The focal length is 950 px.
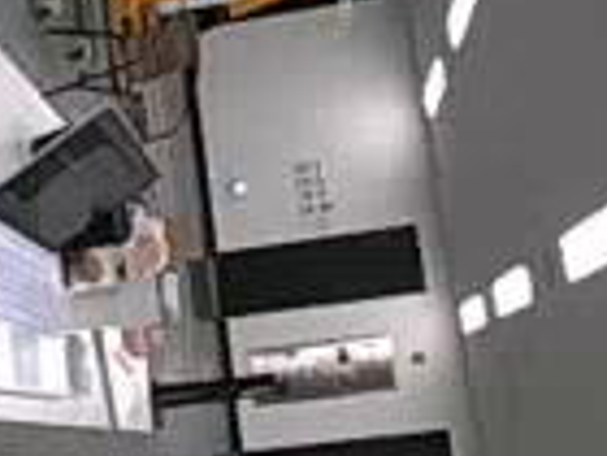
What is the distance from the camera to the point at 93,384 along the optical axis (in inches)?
66.14

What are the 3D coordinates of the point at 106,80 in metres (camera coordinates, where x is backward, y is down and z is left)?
(-5.097, -0.807, 1.087)

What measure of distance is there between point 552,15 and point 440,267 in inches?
156.97

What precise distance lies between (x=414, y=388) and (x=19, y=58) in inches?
252.69

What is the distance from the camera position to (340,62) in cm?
896.1

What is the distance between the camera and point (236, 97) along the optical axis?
29.327 ft

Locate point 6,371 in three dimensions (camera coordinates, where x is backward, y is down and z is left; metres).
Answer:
(-1.200, 0.190, 0.394)

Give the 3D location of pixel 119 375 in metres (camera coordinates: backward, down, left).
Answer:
(-1.895, 0.304, 0.381)

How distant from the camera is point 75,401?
5.111ft

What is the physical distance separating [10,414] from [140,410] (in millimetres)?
876

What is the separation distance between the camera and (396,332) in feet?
30.989

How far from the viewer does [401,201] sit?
9180 mm

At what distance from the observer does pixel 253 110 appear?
896.2 cm

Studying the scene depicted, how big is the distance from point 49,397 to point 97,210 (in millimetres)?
312

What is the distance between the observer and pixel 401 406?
9620mm

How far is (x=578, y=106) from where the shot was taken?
556.0cm

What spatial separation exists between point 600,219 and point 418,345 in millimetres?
4255
